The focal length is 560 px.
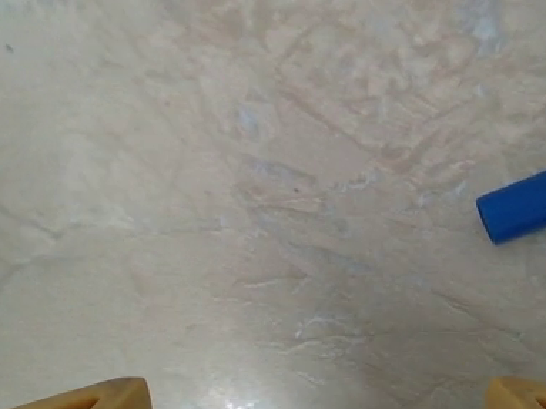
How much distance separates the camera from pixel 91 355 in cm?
17.8

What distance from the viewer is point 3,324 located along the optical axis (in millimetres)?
193

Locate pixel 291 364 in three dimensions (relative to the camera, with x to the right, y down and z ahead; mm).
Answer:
(5, 44, 156)

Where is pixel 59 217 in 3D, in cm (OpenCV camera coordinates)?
(-7.2, 0.4, 19.6)

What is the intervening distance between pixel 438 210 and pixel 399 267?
0.062 feet

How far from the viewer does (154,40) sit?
20.0 centimetres

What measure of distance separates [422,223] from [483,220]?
0.02 m

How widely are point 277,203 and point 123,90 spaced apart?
0.239 ft

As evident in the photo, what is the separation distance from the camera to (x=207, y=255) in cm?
17.3

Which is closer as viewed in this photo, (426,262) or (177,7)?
(426,262)

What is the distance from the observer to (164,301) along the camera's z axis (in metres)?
0.17

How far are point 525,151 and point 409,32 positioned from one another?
5.1 cm

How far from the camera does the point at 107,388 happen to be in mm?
87

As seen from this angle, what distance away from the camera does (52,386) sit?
0.18 metres

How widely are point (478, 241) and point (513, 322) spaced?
0.074ft

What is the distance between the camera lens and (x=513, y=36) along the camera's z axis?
6.16 inches

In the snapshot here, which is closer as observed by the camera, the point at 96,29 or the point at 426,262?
the point at 426,262

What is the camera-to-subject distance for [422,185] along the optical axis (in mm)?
155

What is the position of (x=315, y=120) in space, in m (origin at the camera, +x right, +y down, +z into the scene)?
(0.013, -0.026, 0.171)
